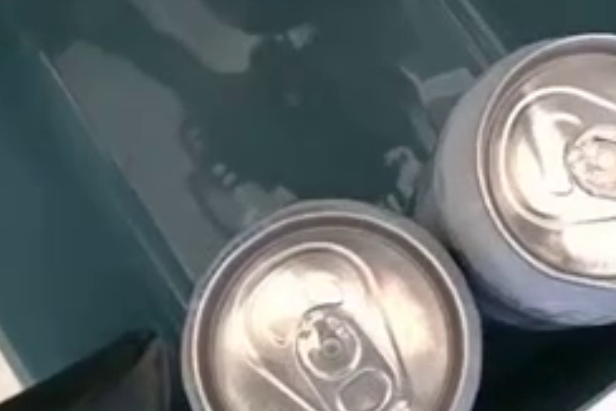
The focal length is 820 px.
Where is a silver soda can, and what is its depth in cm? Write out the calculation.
Location: (331, 326)
Opposite edges: (183, 353), (478, 353)
Size in pixels = 478 − 183 = 295 px
True size ≈ 6.1 cm
Distance = focal length × true size ÷ size in pixels = 820 × 6.1 ÷ 295 = 17.0 cm
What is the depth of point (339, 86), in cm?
30.5
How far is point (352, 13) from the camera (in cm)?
30.9
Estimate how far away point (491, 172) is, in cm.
17.4
